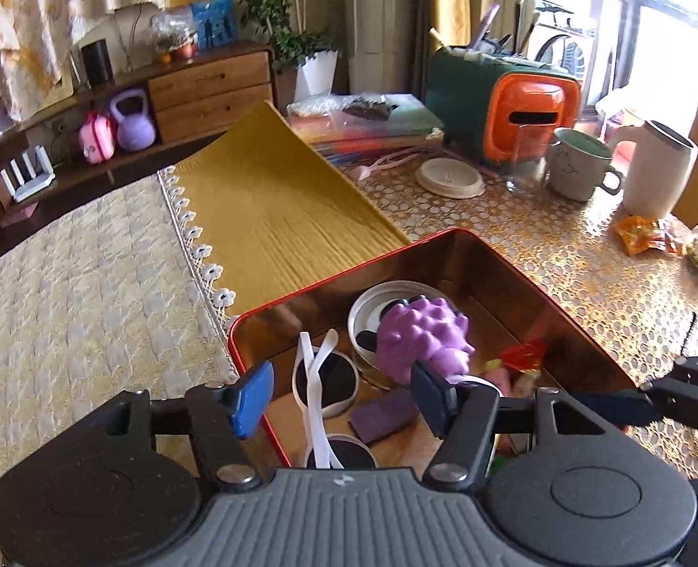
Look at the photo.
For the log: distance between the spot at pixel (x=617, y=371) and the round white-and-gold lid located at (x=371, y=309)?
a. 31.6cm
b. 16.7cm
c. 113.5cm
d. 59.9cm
b

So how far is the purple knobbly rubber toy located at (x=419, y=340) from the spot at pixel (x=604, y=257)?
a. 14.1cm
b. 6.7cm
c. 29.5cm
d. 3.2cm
c

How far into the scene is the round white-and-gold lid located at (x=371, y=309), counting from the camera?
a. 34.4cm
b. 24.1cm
b

